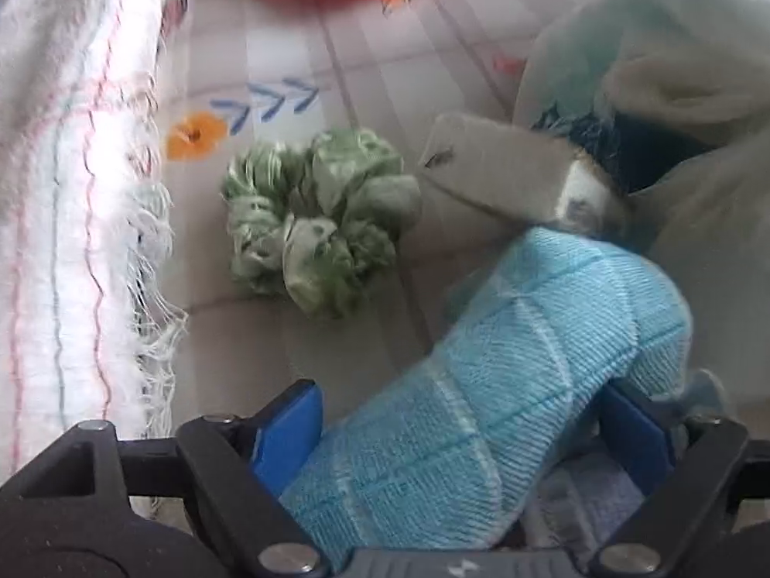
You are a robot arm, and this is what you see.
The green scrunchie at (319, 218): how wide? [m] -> 0.08 m, roughly.
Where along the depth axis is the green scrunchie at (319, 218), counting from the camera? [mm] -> Roughly 212 mm from the viewpoint.
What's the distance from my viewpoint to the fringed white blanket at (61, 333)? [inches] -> It's about 5 in away.
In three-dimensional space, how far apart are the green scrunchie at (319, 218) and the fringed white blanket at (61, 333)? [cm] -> 10 cm or so.
